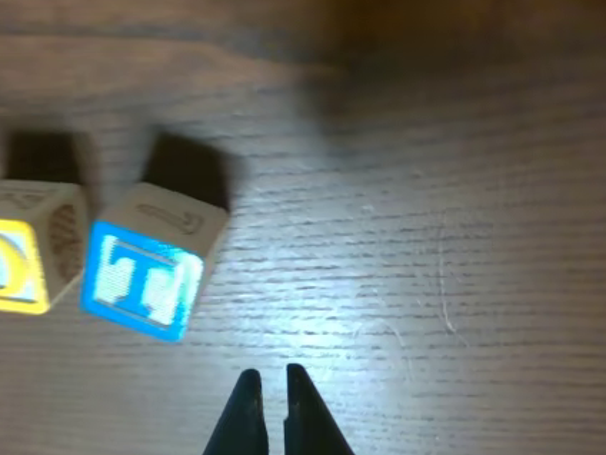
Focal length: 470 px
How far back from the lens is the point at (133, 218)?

12.1 cm

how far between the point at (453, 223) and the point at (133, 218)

9.0 cm

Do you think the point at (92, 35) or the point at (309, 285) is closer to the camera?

the point at (92, 35)

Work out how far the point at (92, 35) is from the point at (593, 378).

18.5 cm

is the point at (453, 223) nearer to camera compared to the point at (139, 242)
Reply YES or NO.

NO

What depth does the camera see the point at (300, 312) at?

15.5 cm

